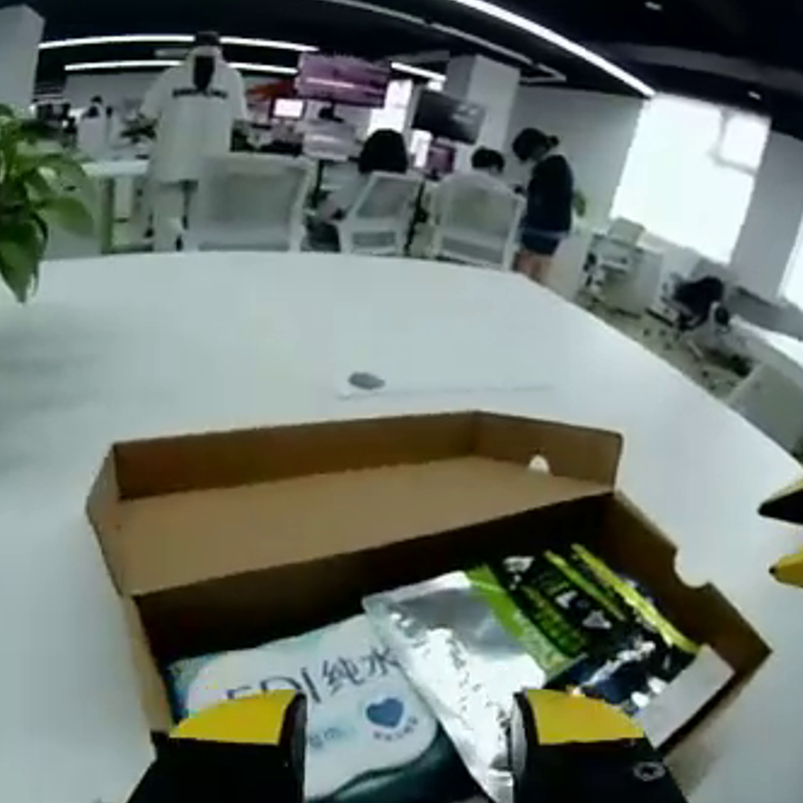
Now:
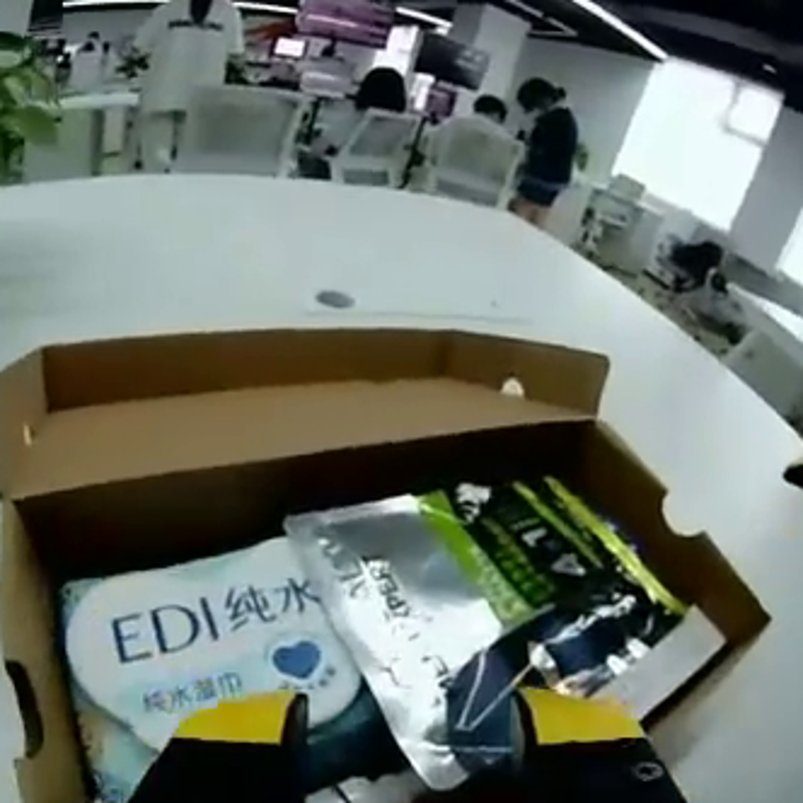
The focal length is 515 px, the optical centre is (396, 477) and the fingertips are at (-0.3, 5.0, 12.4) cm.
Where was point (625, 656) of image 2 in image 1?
[647, 692]
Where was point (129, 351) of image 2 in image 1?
[193, 447]
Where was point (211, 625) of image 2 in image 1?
[313, 691]
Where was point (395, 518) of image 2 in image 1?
[451, 593]
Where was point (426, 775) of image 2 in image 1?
[496, 796]
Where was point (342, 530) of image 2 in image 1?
[411, 606]
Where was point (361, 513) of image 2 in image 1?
[424, 590]
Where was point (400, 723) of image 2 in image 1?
[471, 757]
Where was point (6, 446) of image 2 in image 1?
[113, 547]
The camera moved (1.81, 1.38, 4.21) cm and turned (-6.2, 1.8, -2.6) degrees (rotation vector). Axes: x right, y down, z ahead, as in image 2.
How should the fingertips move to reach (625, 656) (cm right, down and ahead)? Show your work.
Same point in image 1: (647, 692)
Lens distortion: too large to triangulate
Estimated depth ≈ 19.1 cm
Right of the camera ≈ 9.6 cm
Down from the camera ≈ 7.5 cm
Offset = (right, down, depth) - fingertips = (9.6, 7.5, 19.1) - (-0.3, 5.0, 12.4) = (9.9, 2.5, 6.7) cm
Would closing now pinch that exact spot? no
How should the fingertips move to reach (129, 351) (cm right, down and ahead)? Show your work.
Same point in image 1: (193, 447)
Lens distortion: too large to triangulate
Estimated depth ≈ 27.4 cm
Right of the camera ≈ -16.1 cm
Down from the camera ≈ -7.6 cm
Offset = (right, down, depth) - fingertips = (-16.1, -7.6, 27.4) - (-0.3, 5.0, 12.4) = (-15.8, -12.6, 15.0) cm
Would closing now pinch that exact spot? no
